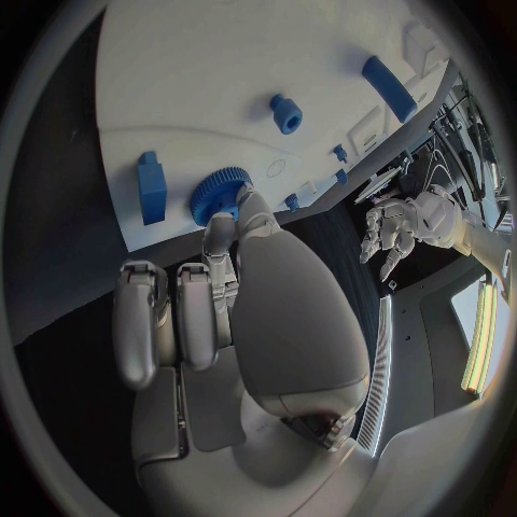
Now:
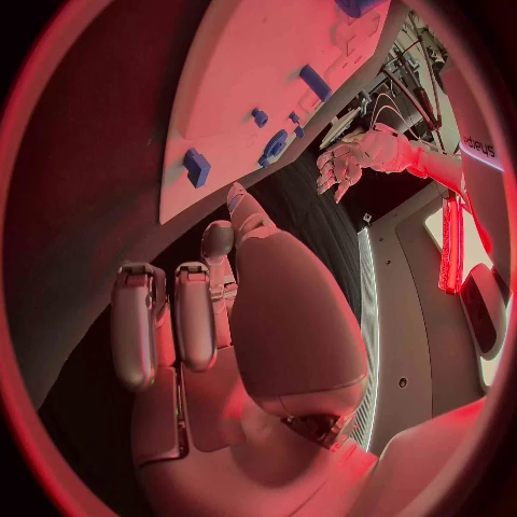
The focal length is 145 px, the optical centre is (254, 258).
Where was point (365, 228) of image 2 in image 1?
[389, 296]
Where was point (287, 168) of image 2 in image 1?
[317, 216]
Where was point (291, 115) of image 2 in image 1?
[337, 149]
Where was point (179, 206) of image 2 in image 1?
[154, 236]
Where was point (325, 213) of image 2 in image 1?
[351, 273]
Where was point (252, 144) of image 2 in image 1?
[277, 174]
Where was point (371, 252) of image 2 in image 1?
[391, 323]
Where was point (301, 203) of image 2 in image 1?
[327, 256]
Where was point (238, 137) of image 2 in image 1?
[251, 153]
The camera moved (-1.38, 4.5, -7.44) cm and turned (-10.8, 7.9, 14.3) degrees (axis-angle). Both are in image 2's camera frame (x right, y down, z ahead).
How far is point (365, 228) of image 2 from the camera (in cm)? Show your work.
In image 1: (389, 296)
Lens distortion: too large to triangulate
Depth ≈ 267.3 cm
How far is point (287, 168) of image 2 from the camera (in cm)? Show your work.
In image 1: (317, 216)
Lens distortion: too large to triangulate
Depth ≈ 131.7 cm
